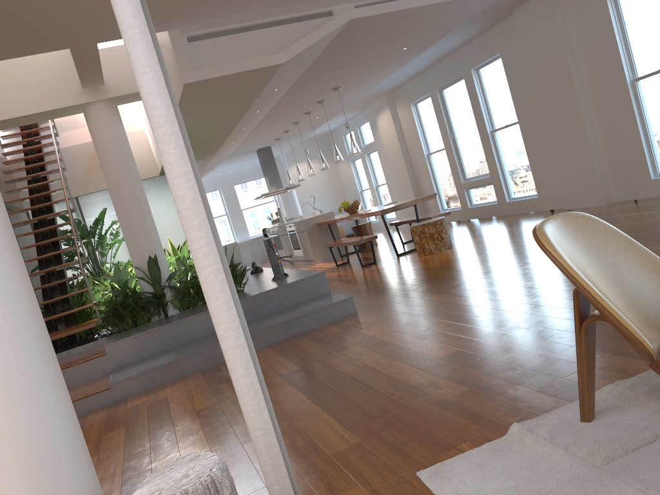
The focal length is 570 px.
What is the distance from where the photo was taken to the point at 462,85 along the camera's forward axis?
9258 mm

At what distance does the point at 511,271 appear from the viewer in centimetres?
482

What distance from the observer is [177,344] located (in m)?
5.11

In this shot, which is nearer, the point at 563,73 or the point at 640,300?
the point at 640,300

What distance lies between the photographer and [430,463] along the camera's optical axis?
2.04 meters

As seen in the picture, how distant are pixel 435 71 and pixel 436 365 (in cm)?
767

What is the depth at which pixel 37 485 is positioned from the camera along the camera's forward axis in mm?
1547

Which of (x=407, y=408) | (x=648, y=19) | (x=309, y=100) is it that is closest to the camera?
(x=407, y=408)

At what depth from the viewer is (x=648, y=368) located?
2278mm

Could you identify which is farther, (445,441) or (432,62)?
(432,62)

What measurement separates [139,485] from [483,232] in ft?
20.0

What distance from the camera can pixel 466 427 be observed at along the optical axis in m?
2.24

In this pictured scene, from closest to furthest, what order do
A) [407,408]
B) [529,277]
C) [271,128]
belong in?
[407,408], [529,277], [271,128]

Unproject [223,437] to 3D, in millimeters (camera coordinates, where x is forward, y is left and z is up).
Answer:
(2932, 547, -974)

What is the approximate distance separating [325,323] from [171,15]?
276 cm

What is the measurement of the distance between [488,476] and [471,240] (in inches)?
227

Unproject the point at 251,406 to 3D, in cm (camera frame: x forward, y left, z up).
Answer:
(191, 26, -53)

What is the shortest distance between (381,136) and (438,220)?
522 cm

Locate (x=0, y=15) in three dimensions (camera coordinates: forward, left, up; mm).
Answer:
(3594, 2069, 1457)

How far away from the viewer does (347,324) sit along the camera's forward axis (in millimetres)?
4679

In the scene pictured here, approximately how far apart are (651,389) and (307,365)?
7.19 ft

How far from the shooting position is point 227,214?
1477cm

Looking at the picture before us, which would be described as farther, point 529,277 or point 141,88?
point 529,277
